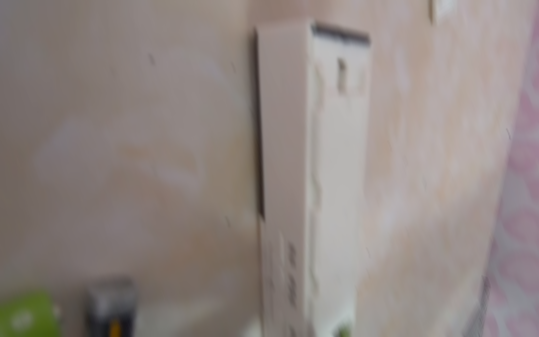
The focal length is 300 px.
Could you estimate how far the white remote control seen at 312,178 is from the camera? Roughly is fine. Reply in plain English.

Depth: 0.08 meters.

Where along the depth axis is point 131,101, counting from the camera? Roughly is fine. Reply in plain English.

0.07 meters from the camera.

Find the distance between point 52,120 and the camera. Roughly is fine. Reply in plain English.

Approximately 0.06 meters.

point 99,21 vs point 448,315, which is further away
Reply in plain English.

Point 448,315, by depth.

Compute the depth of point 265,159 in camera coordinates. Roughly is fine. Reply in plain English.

I'd say 0.09 meters.

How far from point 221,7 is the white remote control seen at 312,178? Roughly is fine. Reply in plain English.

The distance is about 0.05 meters.

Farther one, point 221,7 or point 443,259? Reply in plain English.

Point 443,259 is further away.

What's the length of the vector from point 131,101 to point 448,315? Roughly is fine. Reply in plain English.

Straight line: 0.38 meters.

